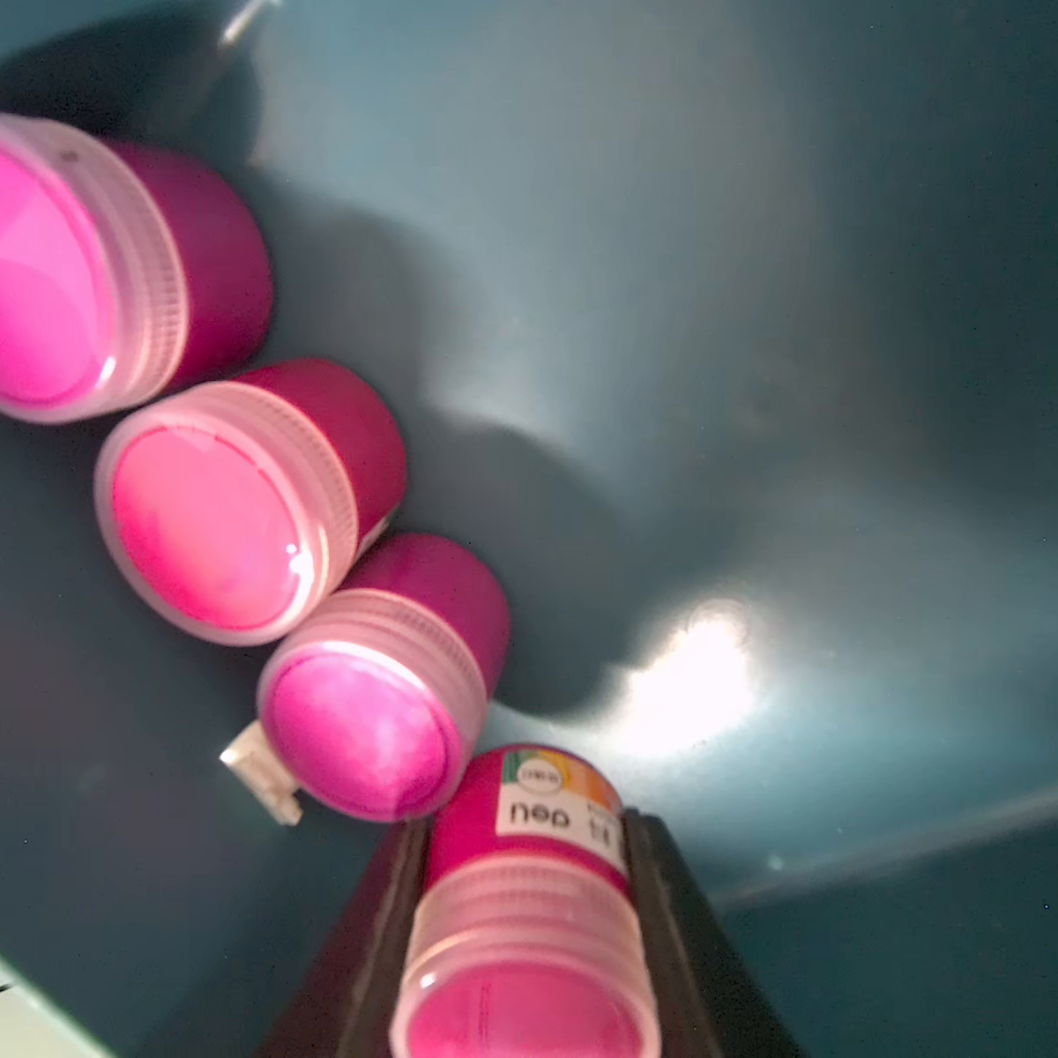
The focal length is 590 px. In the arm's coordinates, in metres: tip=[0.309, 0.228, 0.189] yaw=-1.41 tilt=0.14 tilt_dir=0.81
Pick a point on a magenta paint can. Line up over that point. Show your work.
Magenta paint can: at (376, 689)
Spot straight below the gripper: (552, 686)
Error right in the picture ≈ -0.029 m
Error up in the picture ≈ 0.020 m
Picture right, in the arm's axes = (cos(yaw), sin(yaw)) = (cos(-1.41), sin(-1.41)) = (0.160, -0.987)
Picture up, in the arm's axes = (-sin(yaw), cos(yaw)) = (0.987, 0.160)
Move = error right · picture right + error up · picture up = -0.029 · (0.160, -0.987) + 0.020 · (0.987, 0.160) = (0.015, 0.032) m
Goal = tip + move = (0.309, 0.228) + (0.015, 0.032) = (0.324, 0.260) m
Length of the move = √(0.015² + 0.032²) = 0.035 m
Lined up before the move (within 0.02 m)? 0.035 ≥ 0.02, so no
